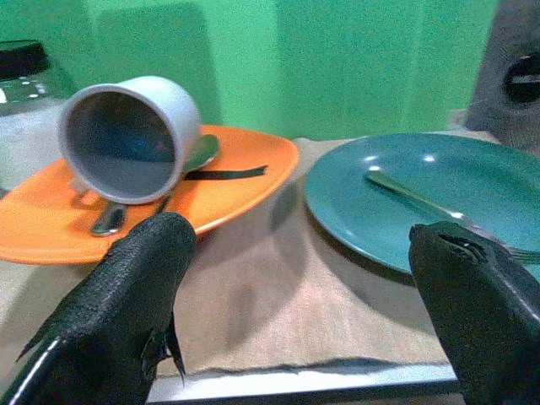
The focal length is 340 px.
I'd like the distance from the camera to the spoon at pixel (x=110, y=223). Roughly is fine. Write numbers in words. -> twenty-three centimetres
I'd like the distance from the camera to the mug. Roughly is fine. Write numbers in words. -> twenty-six centimetres
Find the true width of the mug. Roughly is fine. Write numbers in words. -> nine centimetres
